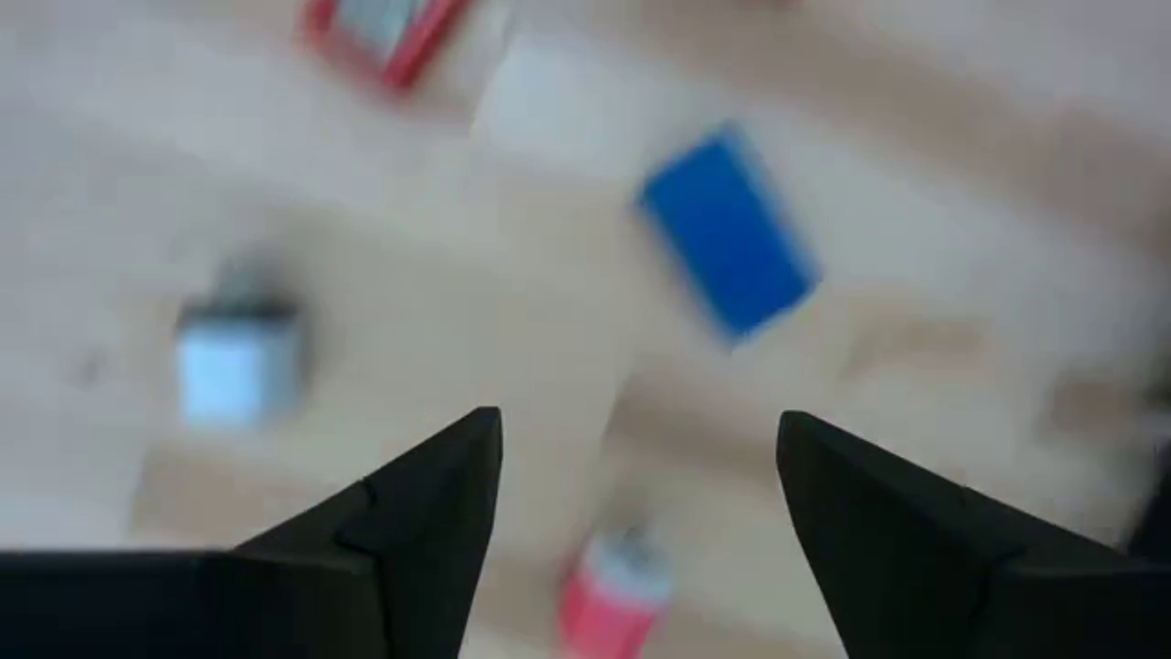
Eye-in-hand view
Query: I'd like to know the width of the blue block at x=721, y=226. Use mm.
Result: The estimated width of the blue block at x=721, y=226 is 34 mm.
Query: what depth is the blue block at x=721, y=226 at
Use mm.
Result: The distance between the lens and the blue block at x=721, y=226 is 190 mm.
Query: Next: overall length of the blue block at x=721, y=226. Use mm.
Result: A ruler laid along the blue block at x=721, y=226 would read about 59 mm.
